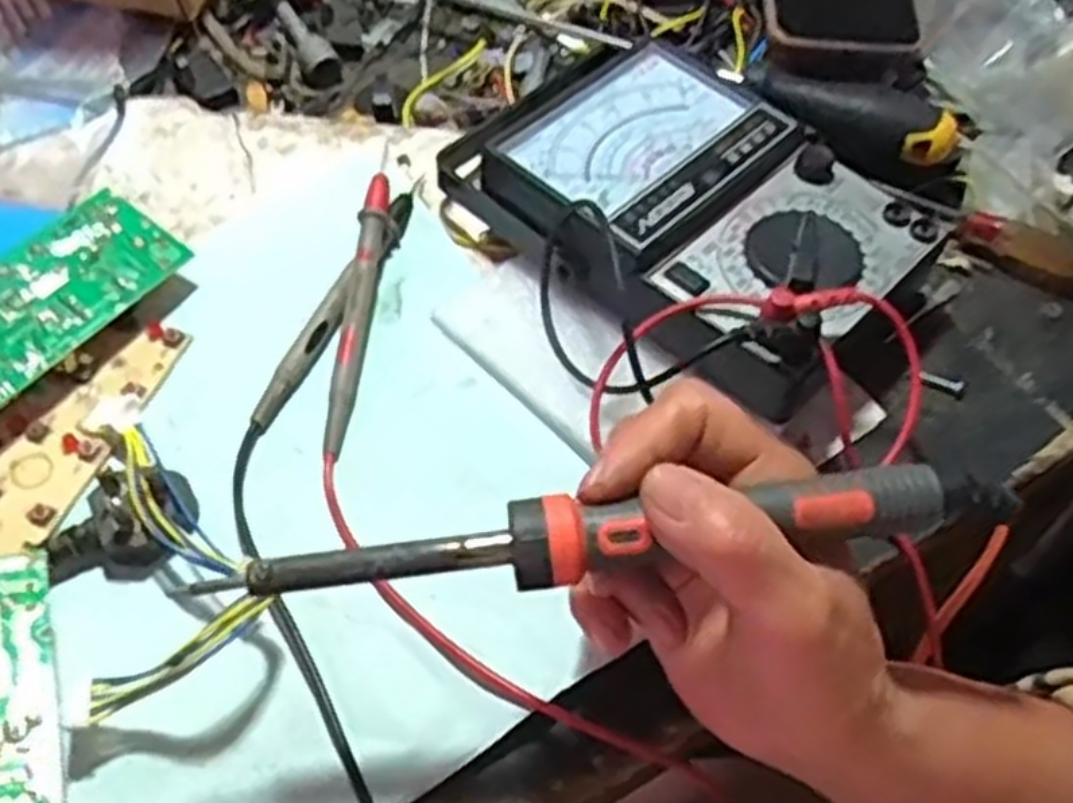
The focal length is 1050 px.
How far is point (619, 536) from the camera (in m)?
0.282
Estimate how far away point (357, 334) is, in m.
0.414
